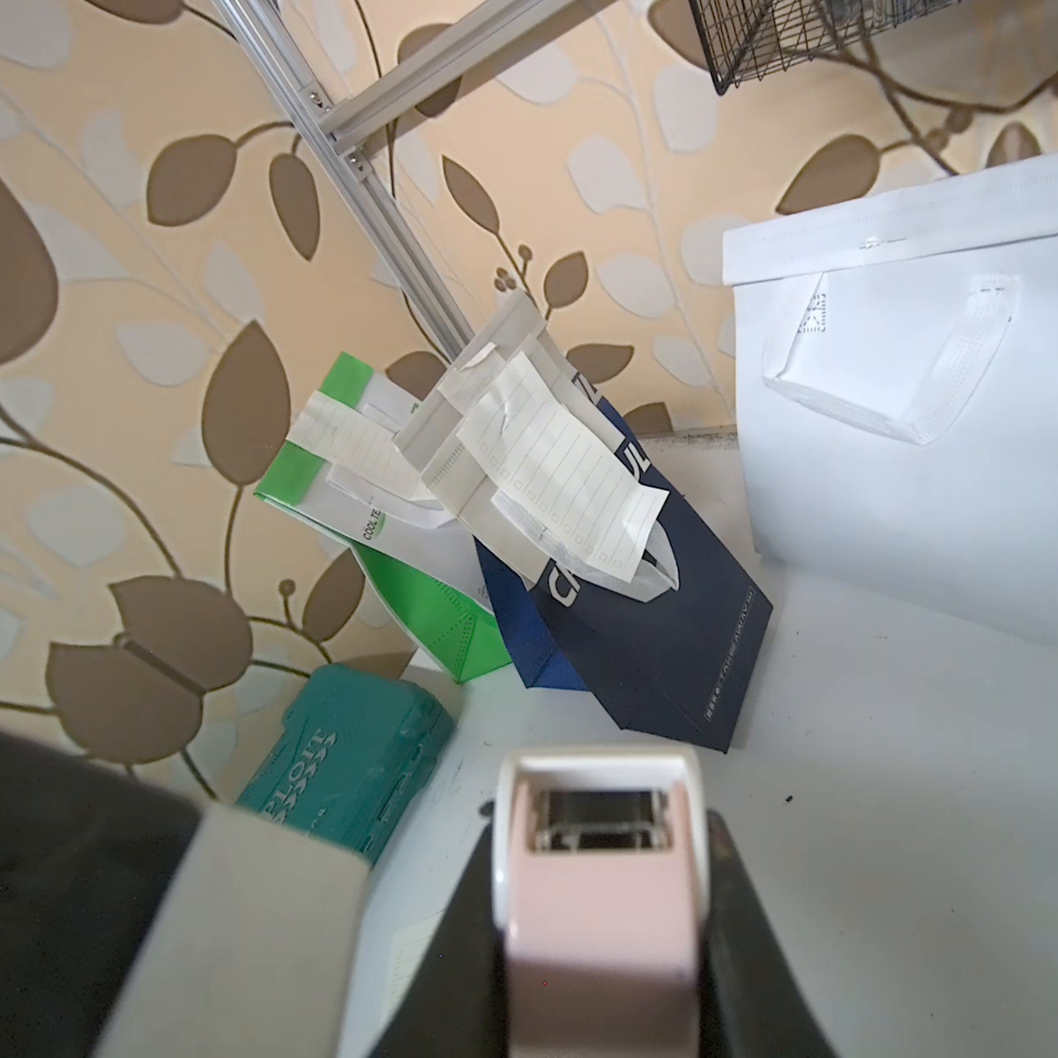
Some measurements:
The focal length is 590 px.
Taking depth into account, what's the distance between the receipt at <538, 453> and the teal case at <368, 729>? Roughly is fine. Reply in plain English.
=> 13 inches or so.
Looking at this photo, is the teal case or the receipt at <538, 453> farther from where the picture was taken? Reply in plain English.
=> It would be the teal case.
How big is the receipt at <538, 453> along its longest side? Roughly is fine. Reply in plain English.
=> 5 inches.
